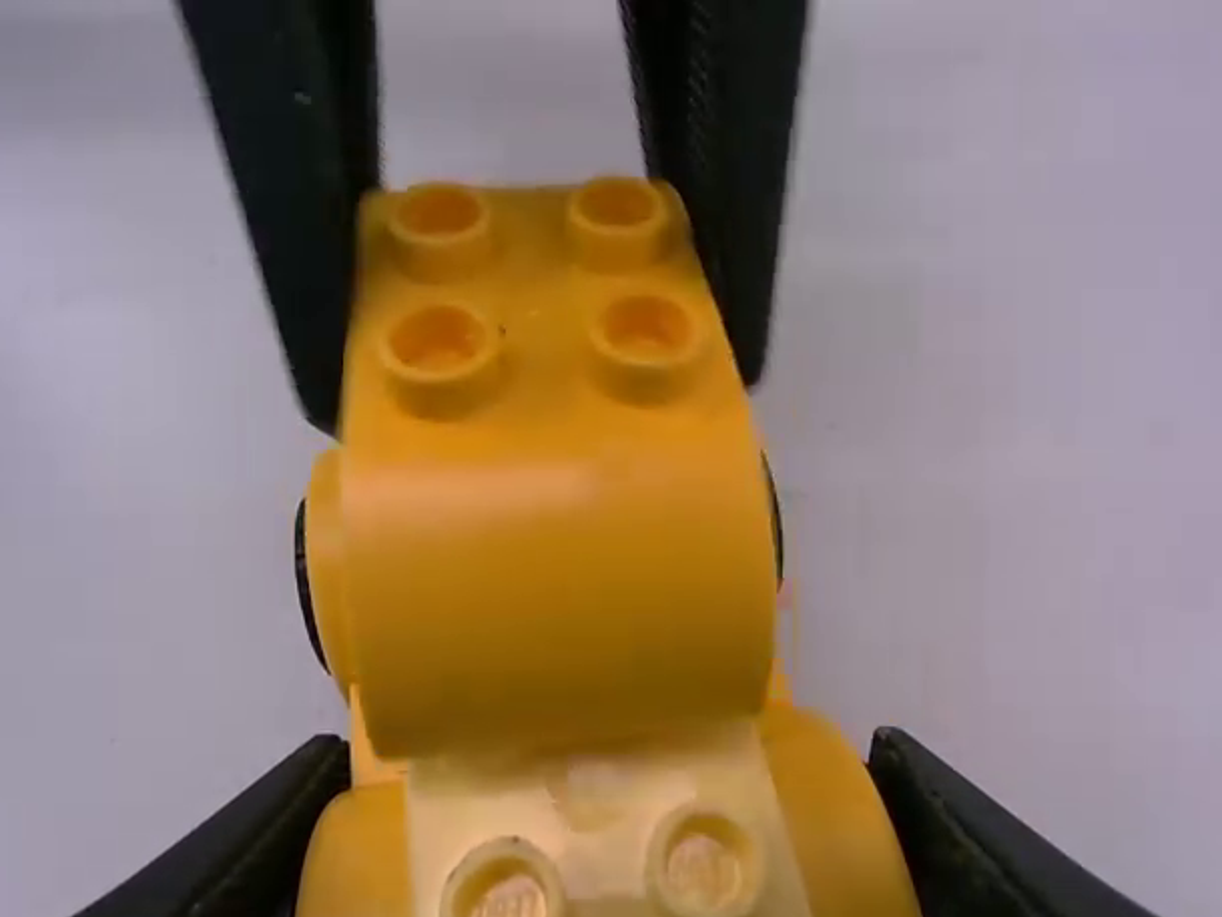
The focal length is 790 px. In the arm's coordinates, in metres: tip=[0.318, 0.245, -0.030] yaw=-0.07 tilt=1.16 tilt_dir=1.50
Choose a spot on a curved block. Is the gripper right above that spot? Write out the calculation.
Curved block: pixel (560, 580)
Going straight down, the gripper lands at: (608, 779)
Offset right in the picture ≈ -0.003 m
Offset up in the picture ≈ 0.000 m
Picture right, in the arm's axes = (cos(yaw), sin(yaw)) = (cos(-0.07), sin(-0.07)) = (0.998, -0.070)
Picture up, in the arm's axes = (-sin(yaw), cos(yaw)) = (0.070, 0.998)
Move = offset right * picture right + offset up * picture up = -0.003 * (0.998, -0.070) + 0.000 * (0.070, 0.998) = (-0.003, 0.000) m
New position = tip + move = (0.318, 0.245) + (-0.003, 0.000) = (0.315, 0.245) m
Length of the move = sqrt((-0.003)^2 + 0.000^2) = 0.003 m
Lined up (within 0.02 m)? 0.003 < 0.02, so yes
